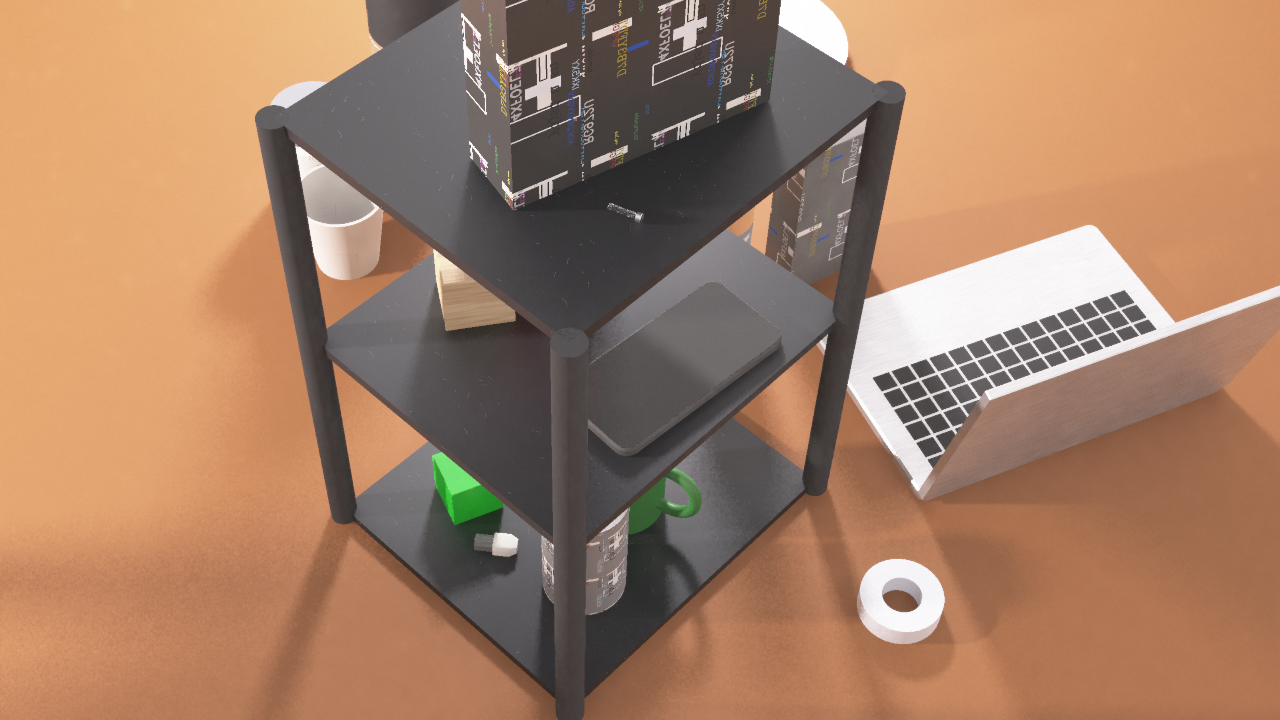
closer to camera: pixel [1158, 624] or the bolt at [627, 212]?
the bolt at [627, 212]
Roughly how far is pixel [893, 388] from the cup at [341, 241] in the actual scene? Roughly is fine. Don't use digits.
fifty centimetres
Pixel [422, 110] and the plug at [497, 544]: how much farther off is the second one? Roughly is fine. Don't use digits.
thirty centimetres
Going by depth from the camera, is pixel [126, 269] the nearer one relative to pixel [850, 19]? Answer yes or no.
yes
I'm wondering how far the bolt at [627, 212] is from the plug at [497, 544]. Roughly is fine. Don't use digits.
forty-four centimetres
Range to pixel [757, 260]? Roughly is fine. Don't use digits.
one hundred thirty-one centimetres
please estimate depth for the cup at [341, 241]
Roughly is fine. Don't use digits.
one hundred fifty-three centimetres
